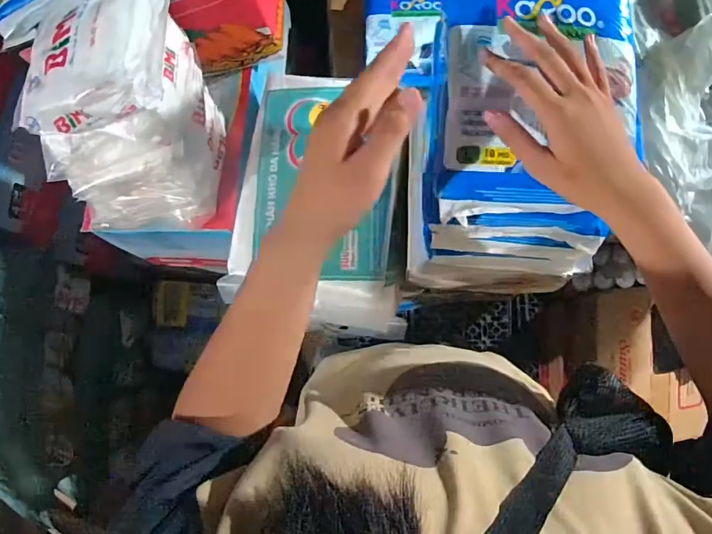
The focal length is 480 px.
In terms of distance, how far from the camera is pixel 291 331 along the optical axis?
13.81 inches

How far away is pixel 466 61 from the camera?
36.0 cm

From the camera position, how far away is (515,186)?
1.230ft

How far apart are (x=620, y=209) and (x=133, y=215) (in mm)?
571

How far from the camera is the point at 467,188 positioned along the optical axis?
0.384 metres

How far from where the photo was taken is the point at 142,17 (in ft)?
1.385

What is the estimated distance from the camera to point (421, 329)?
1386 millimetres

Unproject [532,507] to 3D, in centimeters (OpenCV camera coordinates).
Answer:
(9.0, 13.1, 22.1)

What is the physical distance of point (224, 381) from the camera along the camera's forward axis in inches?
13.96

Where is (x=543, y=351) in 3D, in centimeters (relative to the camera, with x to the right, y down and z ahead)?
(49.9, 24.1, 122.2)

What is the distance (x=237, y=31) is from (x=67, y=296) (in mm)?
688

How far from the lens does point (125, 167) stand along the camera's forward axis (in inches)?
20.01

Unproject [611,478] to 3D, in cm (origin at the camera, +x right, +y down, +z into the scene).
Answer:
(14.8, 13.3, 24.0)

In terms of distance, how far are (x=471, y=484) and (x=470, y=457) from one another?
2.8 centimetres

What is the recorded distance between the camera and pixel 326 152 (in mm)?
298
